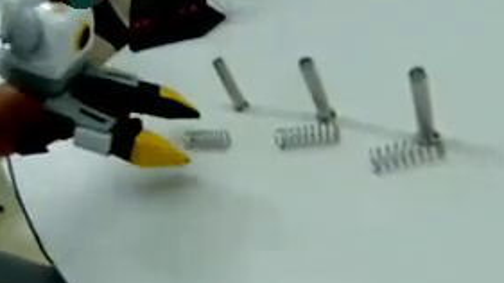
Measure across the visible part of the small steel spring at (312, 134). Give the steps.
True size ≈ 5.2 cm
Endpoints: (275, 139), (339, 132)
Apparent size = √((339 − 275)² + (139 − 132)²) = 64 px
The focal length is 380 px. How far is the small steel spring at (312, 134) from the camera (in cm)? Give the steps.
Distance from the camera = focal length × true size / apparent size = 380 × 5.2 / 64 = 30.9 cm
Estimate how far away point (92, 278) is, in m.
0.271
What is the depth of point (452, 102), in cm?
27.4
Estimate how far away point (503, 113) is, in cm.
24.6
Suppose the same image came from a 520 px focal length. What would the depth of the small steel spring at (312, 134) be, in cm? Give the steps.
Distance from the camera = focal length × true size / apparent size = 520 × 5.2 / 64 = 42.2 cm
